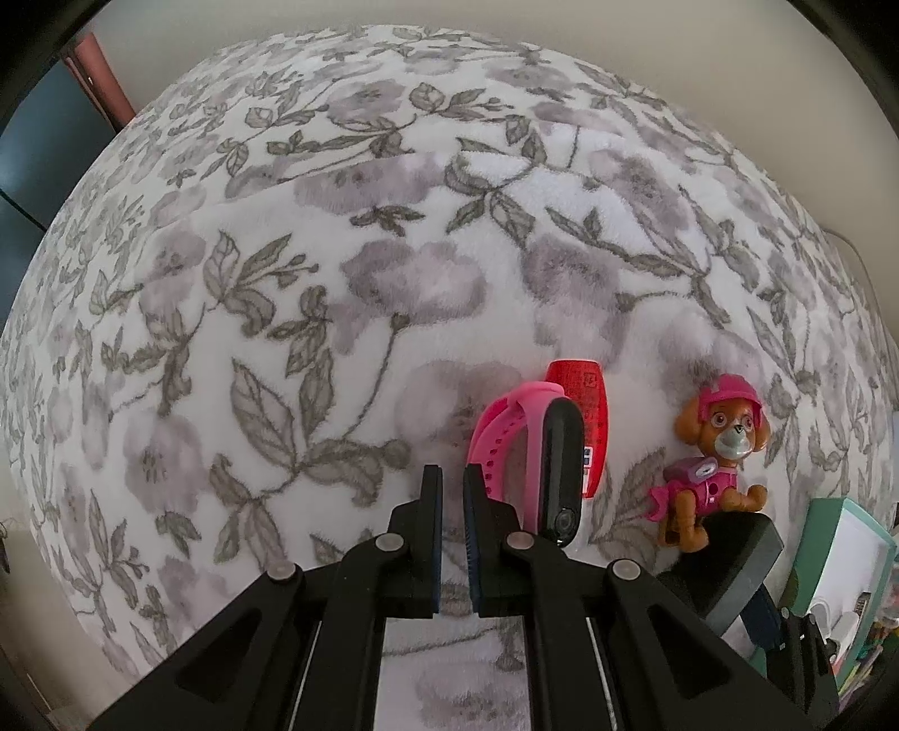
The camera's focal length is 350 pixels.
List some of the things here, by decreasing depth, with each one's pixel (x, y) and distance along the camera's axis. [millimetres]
red plastic bottle: [582, 381]; 120 mm
toy dog figurine: [726, 420]; 108 mm
pink fitness tracker: [553, 423]; 91 mm

